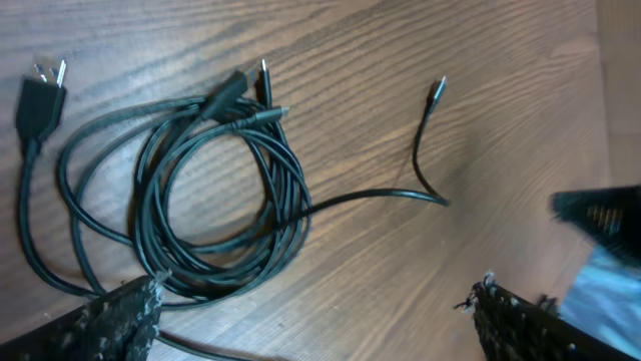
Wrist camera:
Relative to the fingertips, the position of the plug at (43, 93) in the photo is higher.
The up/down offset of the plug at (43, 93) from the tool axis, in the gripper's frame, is 4.0 centimetres up.
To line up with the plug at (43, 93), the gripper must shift left.
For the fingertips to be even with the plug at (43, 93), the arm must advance 9.5 centimetres.
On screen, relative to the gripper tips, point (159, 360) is lower.
